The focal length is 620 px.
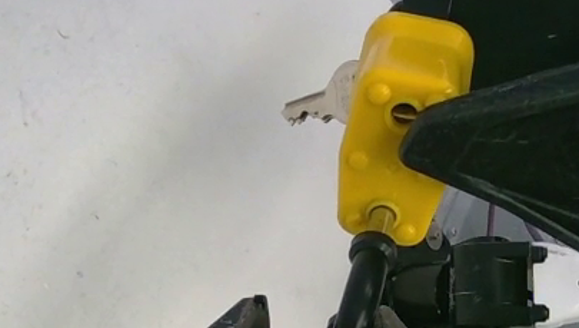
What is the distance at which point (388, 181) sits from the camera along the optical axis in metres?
0.144

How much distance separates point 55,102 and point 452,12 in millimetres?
306

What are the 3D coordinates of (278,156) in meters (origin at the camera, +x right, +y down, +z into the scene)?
(-0.008, -0.005, 0.520)

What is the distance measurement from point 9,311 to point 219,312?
14.5 cm

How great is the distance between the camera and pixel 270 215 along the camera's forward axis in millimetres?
502

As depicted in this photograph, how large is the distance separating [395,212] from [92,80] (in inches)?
12.77

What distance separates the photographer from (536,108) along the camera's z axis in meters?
0.120

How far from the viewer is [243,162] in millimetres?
494

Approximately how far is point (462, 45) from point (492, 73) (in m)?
0.027

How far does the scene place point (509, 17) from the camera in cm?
16.3

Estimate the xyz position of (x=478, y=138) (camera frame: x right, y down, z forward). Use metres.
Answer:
(0.039, -0.005, 0.126)

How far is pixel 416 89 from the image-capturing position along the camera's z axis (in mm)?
133

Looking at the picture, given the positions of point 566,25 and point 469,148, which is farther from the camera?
point 566,25

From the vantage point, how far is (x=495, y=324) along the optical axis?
0.458 metres

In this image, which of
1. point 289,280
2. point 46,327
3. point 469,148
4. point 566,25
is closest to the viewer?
point 469,148

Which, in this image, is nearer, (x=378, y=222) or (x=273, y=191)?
(x=378, y=222)

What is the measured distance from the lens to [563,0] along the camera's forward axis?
0.525 feet

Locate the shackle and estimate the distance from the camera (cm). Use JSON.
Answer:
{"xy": [359, 301], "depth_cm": 13.8}
